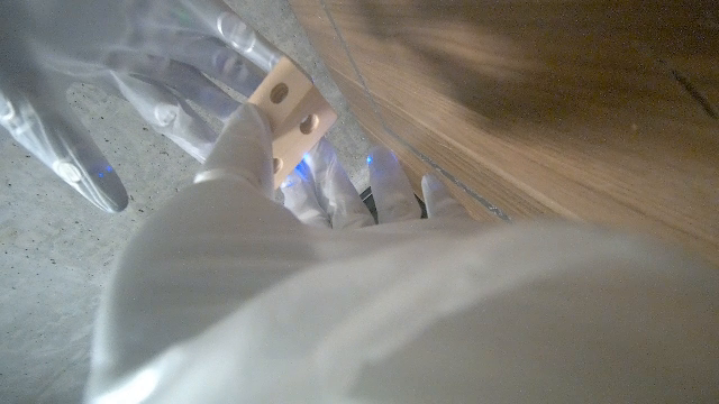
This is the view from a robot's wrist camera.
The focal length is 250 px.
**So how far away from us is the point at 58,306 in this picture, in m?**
0.674m

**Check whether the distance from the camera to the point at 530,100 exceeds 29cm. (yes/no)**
no

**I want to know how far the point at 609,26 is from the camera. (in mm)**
98mm

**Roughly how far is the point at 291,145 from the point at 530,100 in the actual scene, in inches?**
5.6in

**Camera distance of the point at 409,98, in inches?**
11.9in

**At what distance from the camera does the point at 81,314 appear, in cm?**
71.2cm

